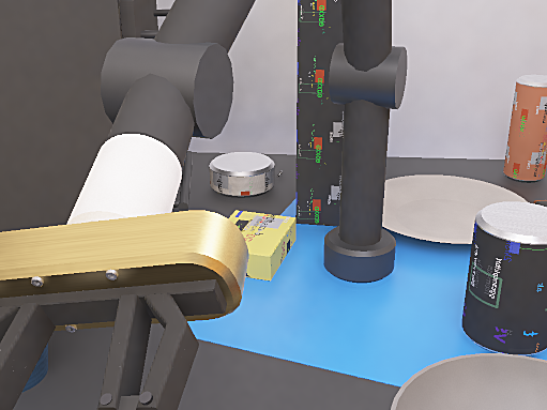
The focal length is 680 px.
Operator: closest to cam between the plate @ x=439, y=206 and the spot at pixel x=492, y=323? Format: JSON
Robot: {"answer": "spot at pixel x=492, y=323"}
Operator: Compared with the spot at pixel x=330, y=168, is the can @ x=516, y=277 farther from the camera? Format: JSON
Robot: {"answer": false}
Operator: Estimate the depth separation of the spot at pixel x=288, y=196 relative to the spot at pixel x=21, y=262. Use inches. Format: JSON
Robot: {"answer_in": 23.1}
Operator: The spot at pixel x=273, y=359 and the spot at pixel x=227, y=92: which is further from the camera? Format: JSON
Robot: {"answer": "spot at pixel x=273, y=359"}
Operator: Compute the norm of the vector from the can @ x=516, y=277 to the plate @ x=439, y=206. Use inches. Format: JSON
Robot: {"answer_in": 12.1}
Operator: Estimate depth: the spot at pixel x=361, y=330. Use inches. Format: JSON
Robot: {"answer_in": 23.4}
